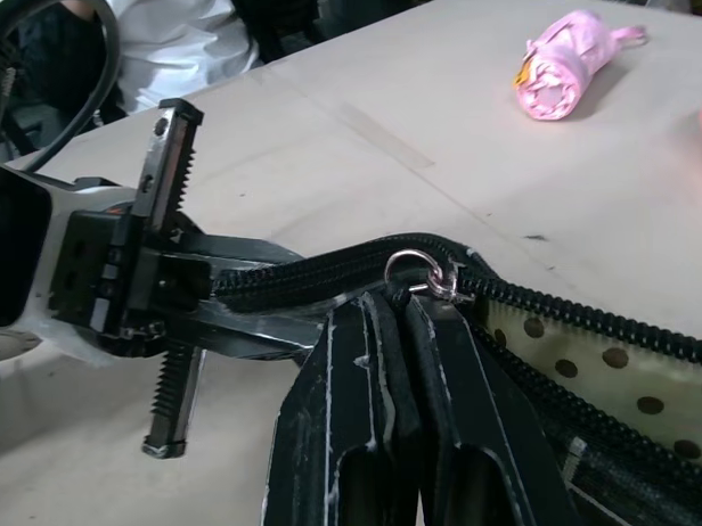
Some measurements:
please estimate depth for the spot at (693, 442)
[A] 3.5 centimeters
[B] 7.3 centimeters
B

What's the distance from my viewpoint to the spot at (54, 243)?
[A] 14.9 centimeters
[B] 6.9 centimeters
A

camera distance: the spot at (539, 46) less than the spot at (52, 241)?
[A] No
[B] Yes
A

